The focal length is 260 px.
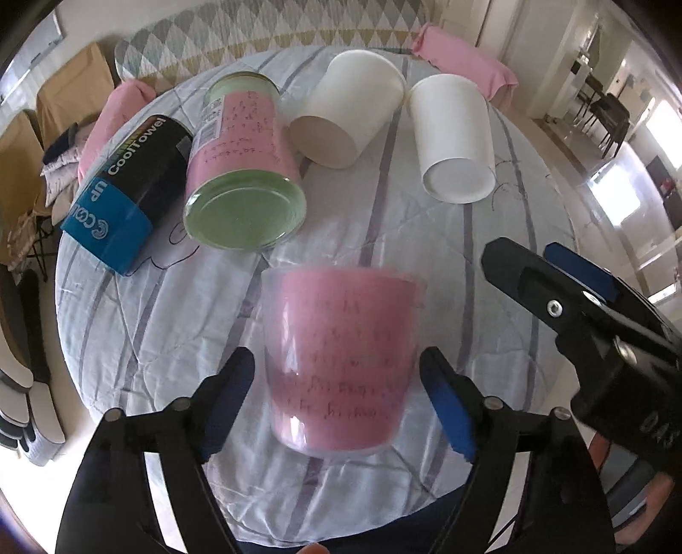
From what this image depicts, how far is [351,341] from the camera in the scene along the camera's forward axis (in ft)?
0.28

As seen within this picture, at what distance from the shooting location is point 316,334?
3.43 inches

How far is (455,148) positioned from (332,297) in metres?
0.12

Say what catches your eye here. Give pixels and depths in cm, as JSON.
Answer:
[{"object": "striped tablecloth", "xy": [171, 320], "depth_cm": 13.7}, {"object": "green-lidded pink jar", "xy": [243, 171], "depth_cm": 10.3}]

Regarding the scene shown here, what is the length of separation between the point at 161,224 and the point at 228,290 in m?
0.09

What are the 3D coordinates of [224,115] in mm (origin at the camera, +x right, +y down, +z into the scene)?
(-62, -94, 118)

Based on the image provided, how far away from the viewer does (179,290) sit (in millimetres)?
144

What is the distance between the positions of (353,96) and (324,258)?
0.370 ft

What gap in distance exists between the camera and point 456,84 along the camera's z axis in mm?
138

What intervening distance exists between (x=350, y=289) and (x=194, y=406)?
0.216 feet

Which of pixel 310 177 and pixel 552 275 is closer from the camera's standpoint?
pixel 552 275

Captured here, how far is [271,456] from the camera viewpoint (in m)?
0.11

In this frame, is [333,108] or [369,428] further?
[333,108]

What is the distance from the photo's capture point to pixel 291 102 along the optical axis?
0.22 metres

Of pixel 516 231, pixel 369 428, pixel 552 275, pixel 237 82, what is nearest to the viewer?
pixel 552 275

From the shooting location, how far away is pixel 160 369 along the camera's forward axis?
0.13m

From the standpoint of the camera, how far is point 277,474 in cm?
10.9

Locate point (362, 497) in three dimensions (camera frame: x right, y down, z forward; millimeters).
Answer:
(15, 116, 105)
